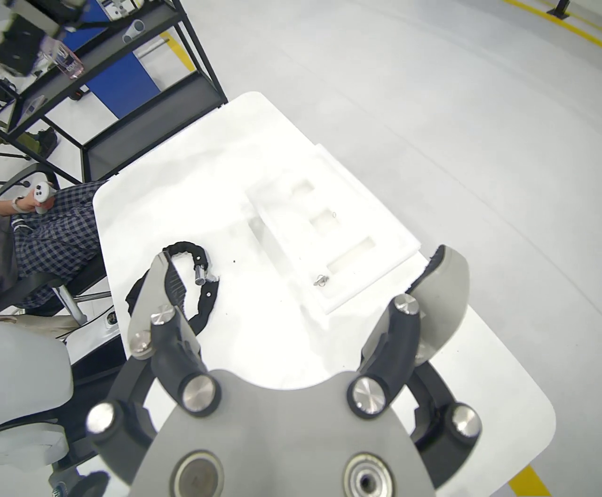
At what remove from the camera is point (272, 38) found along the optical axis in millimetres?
1858

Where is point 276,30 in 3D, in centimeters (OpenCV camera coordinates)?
(-17.6, -184.3, 189.3)

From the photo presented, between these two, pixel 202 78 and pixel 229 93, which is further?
pixel 229 93

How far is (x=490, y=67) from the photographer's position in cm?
128.3

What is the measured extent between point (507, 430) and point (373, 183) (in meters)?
1.054

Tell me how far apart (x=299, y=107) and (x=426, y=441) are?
170.9cm

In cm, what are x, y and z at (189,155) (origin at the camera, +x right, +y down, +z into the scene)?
(-29.9, -23.2, 62.1)

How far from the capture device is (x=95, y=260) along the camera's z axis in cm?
69.5

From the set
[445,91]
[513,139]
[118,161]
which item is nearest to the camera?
[118,161]

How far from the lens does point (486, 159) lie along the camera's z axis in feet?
3.552

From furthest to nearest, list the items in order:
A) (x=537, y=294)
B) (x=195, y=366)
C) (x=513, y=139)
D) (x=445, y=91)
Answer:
(x=445, y=91) → (x=513, y=139) → (x=537, y=294) → (x=195, y=366)

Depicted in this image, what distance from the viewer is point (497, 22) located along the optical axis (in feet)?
4.623

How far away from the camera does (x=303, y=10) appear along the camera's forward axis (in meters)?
1.944

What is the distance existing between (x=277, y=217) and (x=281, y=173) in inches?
4.01

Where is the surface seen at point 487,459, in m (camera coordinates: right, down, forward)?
(0.280, 0.324, 0.281)

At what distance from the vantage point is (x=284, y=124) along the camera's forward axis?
598 mm

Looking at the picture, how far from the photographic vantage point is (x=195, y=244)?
511 millimetres

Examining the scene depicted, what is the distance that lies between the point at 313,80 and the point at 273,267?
1.620m

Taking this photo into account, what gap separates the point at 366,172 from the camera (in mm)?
1200

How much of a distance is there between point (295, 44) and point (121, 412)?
236.9 cm

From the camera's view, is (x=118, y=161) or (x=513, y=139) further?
(x=513, y=139)

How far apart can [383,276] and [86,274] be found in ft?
2.905

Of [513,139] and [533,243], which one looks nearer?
[533,243]
